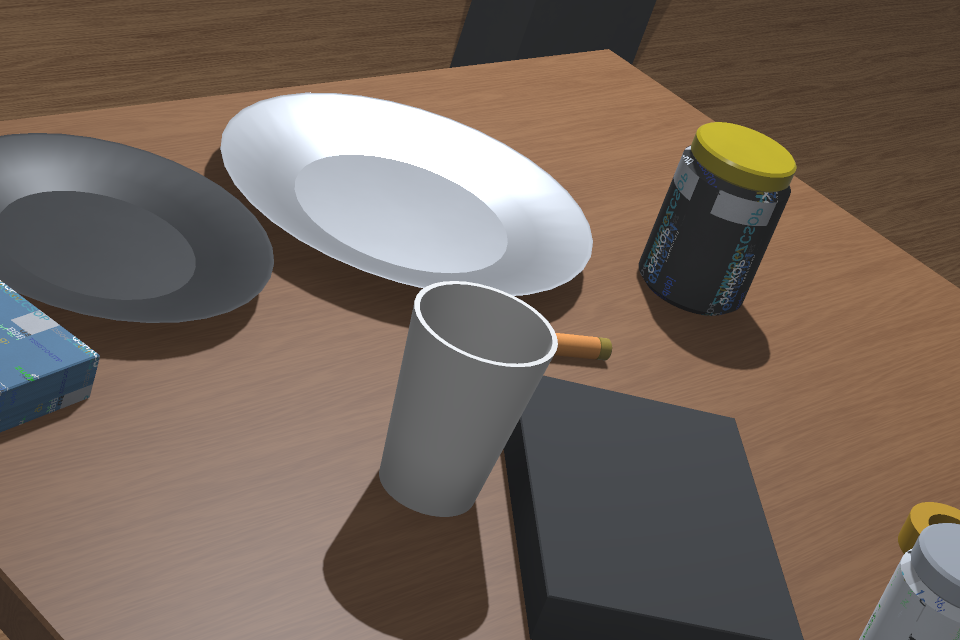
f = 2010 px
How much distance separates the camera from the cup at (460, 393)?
The cup at (460, 393) sits about 1.06 meters away.
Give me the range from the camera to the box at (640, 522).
Around 1.11 meters.
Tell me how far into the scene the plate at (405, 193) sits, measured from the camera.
Around 1.42 meters.
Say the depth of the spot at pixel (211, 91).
Estimated at 3.41 meters.
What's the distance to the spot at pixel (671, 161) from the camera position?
Roughly 1.62 meters from the viewpoint.
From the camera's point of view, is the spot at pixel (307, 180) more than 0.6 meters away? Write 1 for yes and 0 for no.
1
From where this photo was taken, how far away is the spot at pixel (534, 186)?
Around 1.46 meters.
